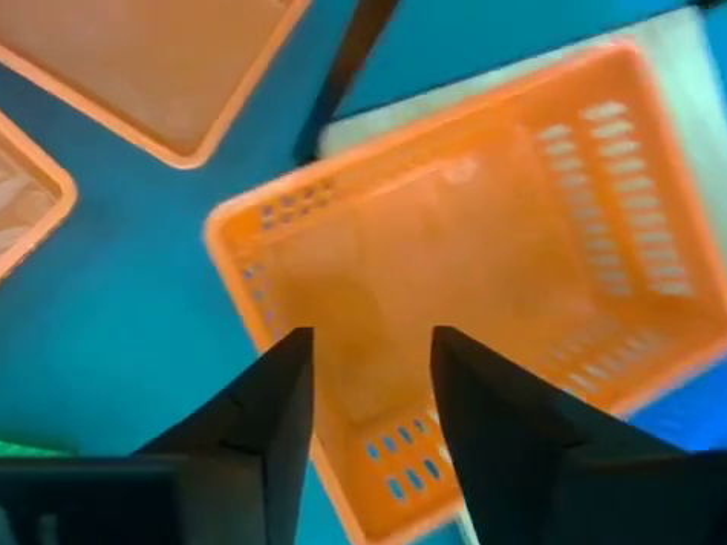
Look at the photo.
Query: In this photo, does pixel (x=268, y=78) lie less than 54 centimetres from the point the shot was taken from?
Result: Yes
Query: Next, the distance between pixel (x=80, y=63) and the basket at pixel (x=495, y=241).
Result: 20.6 centimetres
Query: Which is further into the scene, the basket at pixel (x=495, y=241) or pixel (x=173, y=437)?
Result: The basket at pixel (x=495, y=241)
